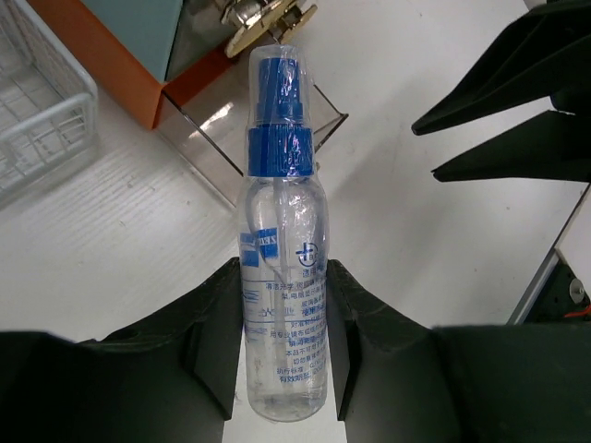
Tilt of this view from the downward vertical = 25°
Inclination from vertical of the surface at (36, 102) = 90°
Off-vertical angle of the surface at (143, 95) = 0°
